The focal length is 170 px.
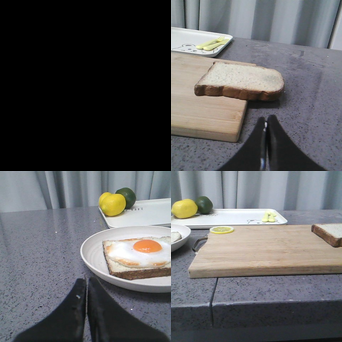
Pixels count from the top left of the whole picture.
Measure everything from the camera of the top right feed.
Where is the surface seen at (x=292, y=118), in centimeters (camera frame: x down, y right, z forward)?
(5.1, 5.6, 26.7)

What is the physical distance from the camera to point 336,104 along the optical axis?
31.8cm

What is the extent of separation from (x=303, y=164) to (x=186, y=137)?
0.188 meters

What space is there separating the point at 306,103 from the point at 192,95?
0.628 feet

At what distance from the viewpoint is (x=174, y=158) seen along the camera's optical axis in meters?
0.193

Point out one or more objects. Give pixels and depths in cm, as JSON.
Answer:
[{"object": "bread", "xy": [241, 80], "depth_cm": 29.6}, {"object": "cutting board", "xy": [184, 96], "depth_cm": 26.8}]

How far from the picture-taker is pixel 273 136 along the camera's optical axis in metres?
0.084

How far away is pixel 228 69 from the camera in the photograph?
0.332m

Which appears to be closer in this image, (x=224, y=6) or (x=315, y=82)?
(x=315, y=82)

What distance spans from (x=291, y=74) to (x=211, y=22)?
504 millimetres

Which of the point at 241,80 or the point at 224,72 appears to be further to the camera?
the point at 224,72

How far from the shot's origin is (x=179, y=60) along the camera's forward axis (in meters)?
0.394

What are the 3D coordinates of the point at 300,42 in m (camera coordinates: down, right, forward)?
(-0.190, 0.193, 0.752)

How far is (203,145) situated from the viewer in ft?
0.692

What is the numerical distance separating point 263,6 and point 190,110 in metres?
0.606

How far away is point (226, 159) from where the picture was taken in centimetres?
19.6

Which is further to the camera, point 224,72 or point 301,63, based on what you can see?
point 301,63

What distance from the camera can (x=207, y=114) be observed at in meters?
0.234
